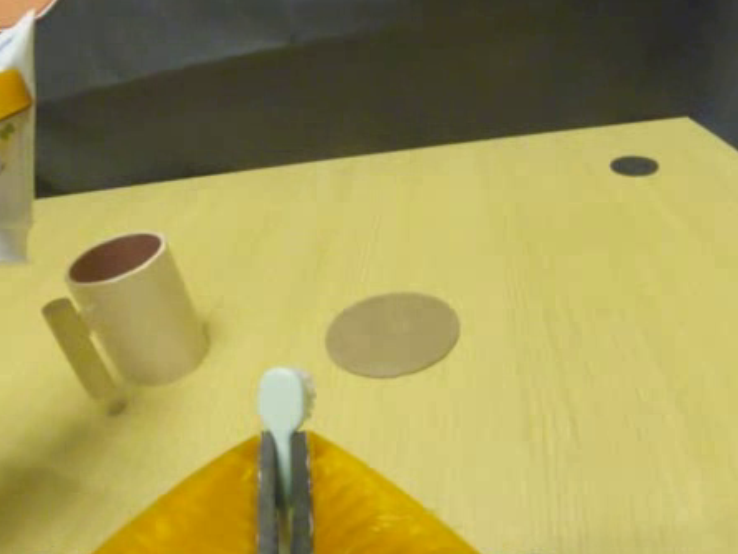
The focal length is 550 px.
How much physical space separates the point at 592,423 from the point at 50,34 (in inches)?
34.95

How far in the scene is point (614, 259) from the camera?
0.39m

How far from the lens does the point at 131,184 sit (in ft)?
2.53

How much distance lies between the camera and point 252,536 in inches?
3.89

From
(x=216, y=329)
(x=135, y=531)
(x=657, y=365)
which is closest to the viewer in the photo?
(x=135, y=531)

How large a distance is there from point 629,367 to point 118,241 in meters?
0.34

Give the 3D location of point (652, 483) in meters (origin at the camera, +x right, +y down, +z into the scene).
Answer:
(0.141, 0.118, 0.215)

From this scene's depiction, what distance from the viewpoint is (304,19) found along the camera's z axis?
1.908 feet

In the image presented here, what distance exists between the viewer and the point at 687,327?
0.30 metres

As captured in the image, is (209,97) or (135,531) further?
(209,97)

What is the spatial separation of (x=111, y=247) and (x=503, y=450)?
0.28m

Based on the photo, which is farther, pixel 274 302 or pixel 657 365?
pixel 274 302

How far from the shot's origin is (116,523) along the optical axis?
23.4 centimetres

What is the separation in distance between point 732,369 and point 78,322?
0.39 m

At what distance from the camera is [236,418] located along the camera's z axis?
11.99 inches

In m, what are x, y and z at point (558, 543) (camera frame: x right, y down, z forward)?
(0.088, 0.138, 0.202)

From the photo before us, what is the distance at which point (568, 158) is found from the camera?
0.57 m
